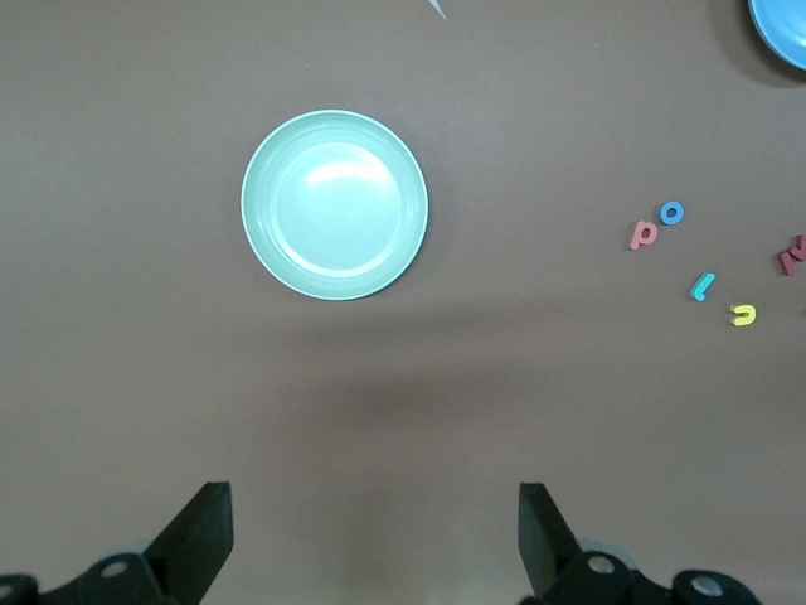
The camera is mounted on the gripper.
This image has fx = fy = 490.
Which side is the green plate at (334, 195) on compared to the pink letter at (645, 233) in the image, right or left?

left

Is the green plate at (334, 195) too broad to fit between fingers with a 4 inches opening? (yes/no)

yes

